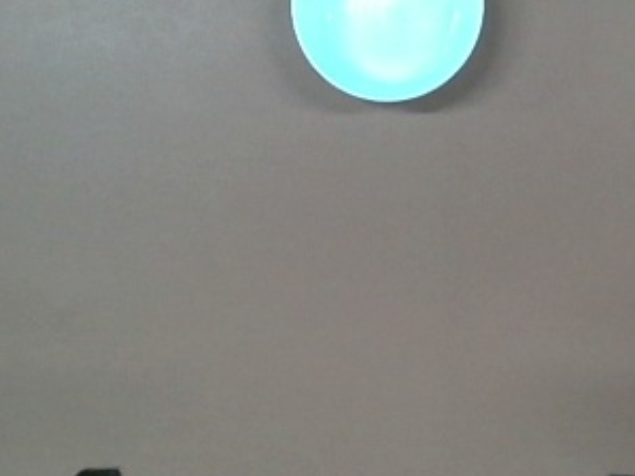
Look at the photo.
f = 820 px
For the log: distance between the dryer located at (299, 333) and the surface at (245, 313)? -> not in the image
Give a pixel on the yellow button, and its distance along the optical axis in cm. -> not in frame
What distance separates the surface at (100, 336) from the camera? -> 61.8 centimetres
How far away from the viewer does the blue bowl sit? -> 53.7 centimetres
